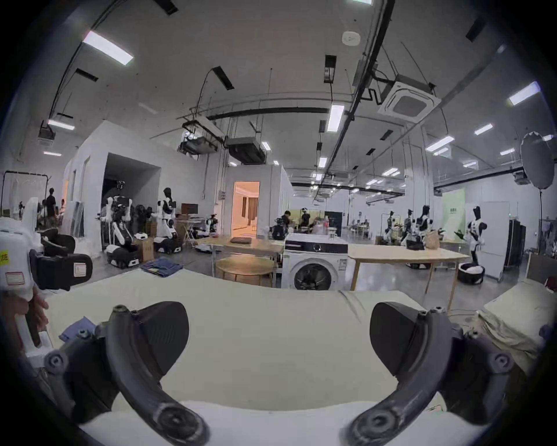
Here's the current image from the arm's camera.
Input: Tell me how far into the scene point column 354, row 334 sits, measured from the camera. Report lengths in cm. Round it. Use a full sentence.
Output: Point column 354, row 334 has a depth from the camera of 56cm.
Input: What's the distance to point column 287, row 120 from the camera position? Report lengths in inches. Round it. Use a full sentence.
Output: The range from the camera to point column 287, row 120 is 252in.
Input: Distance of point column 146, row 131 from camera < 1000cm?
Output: Yes.
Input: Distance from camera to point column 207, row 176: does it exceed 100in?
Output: Yes.
